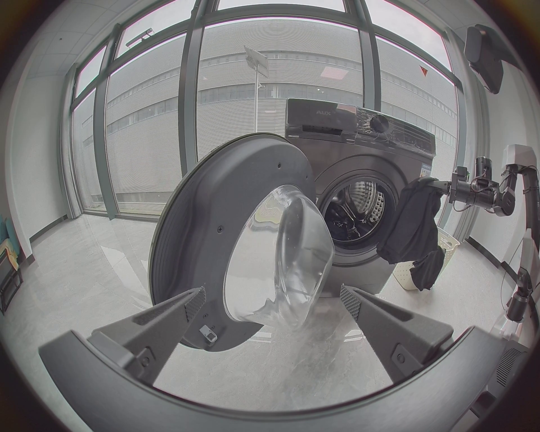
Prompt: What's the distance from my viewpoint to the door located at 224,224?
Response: It's 6.0 inches away.

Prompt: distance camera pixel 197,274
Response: Roughly 5.3 inches.

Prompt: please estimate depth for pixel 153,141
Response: 41.0 inches from the camera.

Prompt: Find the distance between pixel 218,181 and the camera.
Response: I'd estimate 5.3 inches.

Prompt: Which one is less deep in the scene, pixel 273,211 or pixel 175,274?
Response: Pixel 175,274 is closest.

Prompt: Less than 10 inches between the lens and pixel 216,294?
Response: Yes

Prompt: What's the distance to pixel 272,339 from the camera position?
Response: Estimated at 19.2 inches.

